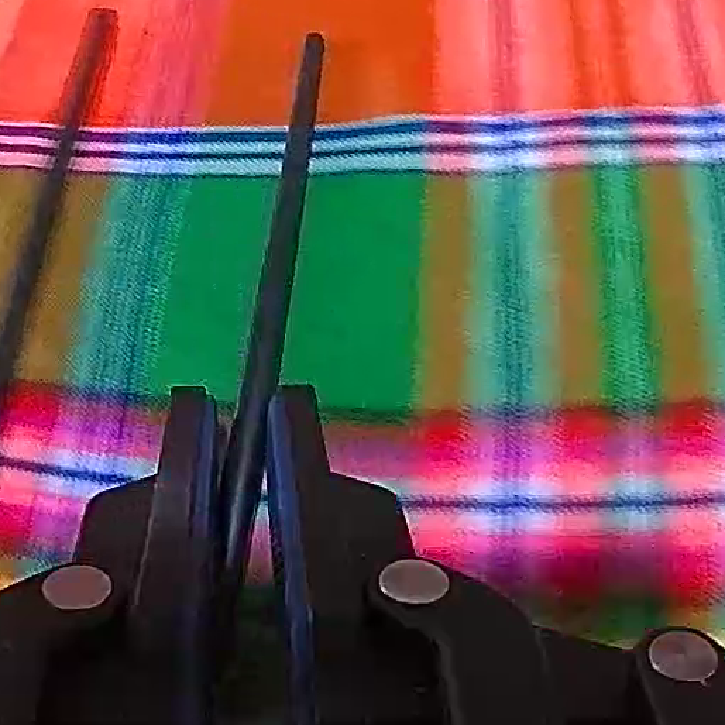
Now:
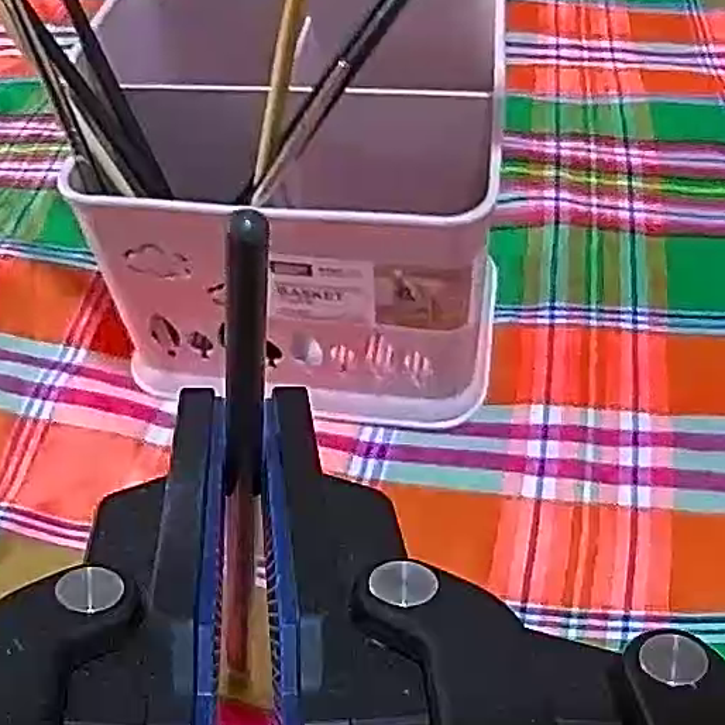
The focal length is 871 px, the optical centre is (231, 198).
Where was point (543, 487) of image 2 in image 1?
out of view
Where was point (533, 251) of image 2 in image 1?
out of view
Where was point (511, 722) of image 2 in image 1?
on the gripper
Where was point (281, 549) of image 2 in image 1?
on the gripper
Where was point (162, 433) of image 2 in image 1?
out of view
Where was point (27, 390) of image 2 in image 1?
out of view
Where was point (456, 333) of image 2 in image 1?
out of view
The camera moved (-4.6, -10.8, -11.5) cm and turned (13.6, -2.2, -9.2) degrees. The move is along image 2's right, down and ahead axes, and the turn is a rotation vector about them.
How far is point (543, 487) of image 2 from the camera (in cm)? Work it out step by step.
In image 1: out of view, so can't triangulate
Depth by eye ≈ 28.9 cm
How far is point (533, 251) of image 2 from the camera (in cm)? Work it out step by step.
In image 1: out of view, so can't triangulate
Depth by eye ≈ 37.5 cm
